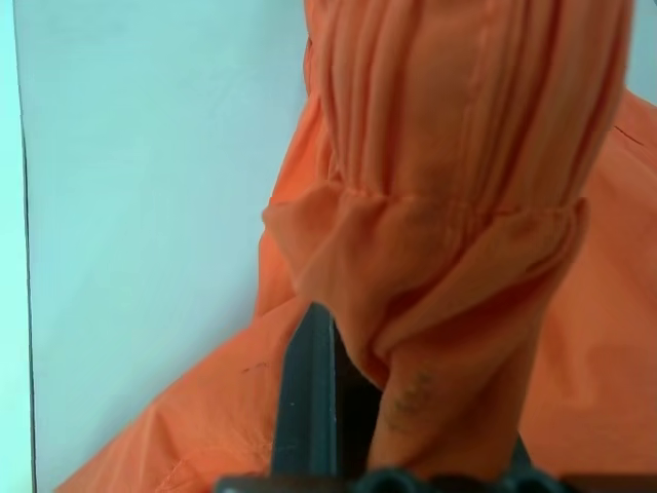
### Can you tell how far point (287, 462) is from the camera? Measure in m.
approximately 0.065 metres

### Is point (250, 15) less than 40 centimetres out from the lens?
yes

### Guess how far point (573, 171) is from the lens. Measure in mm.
approximately 71 millimetres

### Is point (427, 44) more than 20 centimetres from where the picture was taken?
no

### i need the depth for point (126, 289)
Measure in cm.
approximately 24.1 centimetres

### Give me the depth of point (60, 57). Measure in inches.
approximately 11.3 inches

